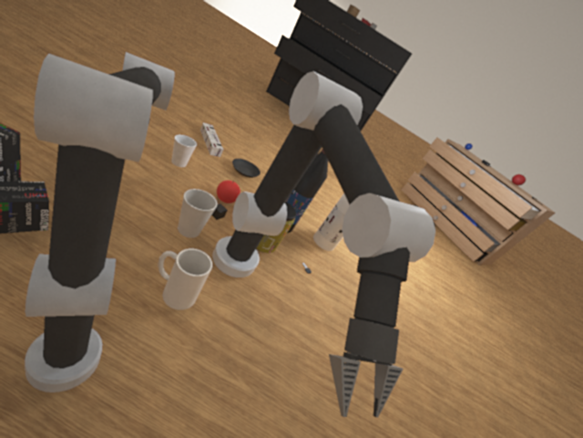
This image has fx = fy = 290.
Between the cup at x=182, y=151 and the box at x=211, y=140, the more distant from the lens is the box.
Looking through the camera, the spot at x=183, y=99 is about 1.428 m away.
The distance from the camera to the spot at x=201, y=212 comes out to 0.714 m.
